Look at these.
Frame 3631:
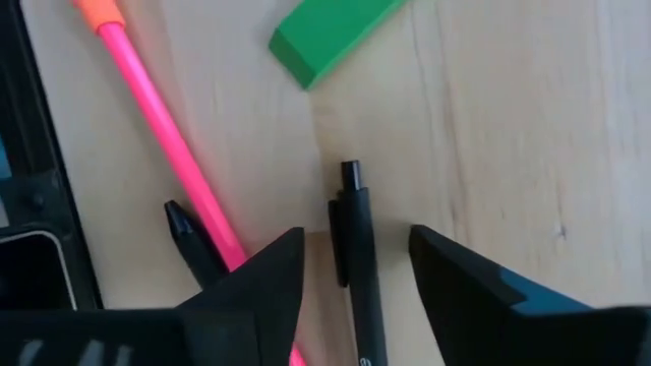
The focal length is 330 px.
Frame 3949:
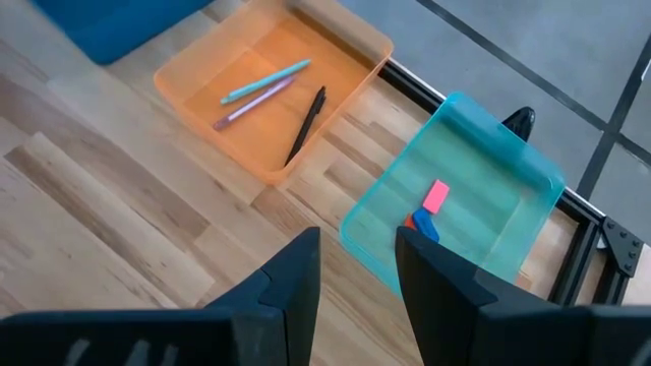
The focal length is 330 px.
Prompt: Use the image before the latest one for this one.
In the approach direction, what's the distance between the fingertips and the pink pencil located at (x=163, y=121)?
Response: around 0.7 centimeters

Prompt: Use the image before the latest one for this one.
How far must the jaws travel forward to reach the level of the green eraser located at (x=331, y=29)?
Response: around 0.8 centimeters

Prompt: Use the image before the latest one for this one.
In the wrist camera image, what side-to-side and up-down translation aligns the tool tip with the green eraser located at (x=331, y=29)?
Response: 1.1 centimeters to the left / 6.4 centimeters up

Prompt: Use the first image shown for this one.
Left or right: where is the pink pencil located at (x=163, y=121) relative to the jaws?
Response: left

